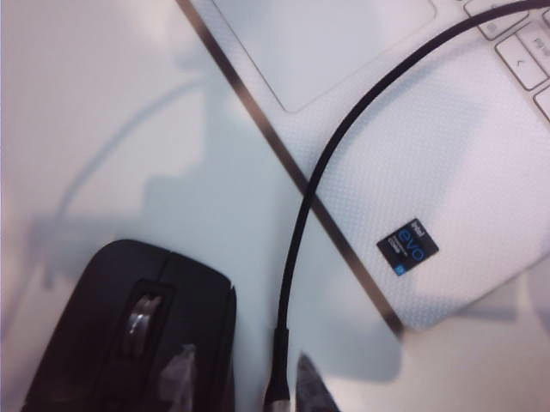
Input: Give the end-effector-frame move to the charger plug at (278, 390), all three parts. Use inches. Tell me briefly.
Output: About 0.3 inches to the right, 1.8 inches down and 0.8 inches forward.
